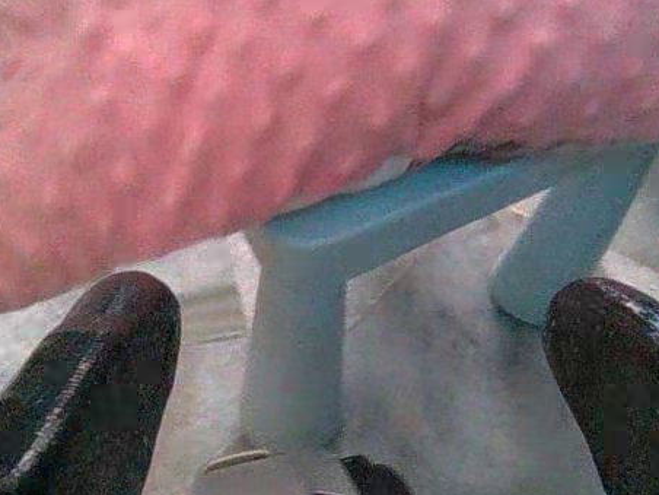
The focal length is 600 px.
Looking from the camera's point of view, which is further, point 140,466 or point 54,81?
point 54,81

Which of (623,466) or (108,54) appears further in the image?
(108,54)

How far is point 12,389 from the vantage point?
65 millimetres

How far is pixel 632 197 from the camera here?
454 mm

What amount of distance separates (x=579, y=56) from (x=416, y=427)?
15.21 inches

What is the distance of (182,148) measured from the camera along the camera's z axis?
0.652 feet

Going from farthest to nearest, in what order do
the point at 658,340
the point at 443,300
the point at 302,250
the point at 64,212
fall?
the point at 443,300, the point at 302,250, the point at 64,212, the point at 658,340

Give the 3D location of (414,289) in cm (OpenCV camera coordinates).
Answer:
(8.8, 4.4, 60.4)

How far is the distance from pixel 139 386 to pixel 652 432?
0.068m

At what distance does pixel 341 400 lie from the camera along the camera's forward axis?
0.540 m

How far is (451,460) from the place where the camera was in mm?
514

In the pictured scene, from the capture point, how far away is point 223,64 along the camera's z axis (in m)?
0.199

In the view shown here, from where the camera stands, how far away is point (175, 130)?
0.651ft

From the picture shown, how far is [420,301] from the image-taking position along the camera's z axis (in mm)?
597

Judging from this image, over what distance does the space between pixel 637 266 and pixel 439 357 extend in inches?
9.67

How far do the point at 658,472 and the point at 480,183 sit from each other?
0.699 ft

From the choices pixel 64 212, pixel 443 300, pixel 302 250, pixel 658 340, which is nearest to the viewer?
pixel 658 340

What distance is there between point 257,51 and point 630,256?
0.560m

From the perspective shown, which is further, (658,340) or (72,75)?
(72,75)

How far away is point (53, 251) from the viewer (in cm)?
19.3

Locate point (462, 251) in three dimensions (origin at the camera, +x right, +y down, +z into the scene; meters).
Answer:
(0.143, 0.005, 0.632)

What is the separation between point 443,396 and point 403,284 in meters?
0.123

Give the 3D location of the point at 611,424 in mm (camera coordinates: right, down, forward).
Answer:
(40, 25, 83)
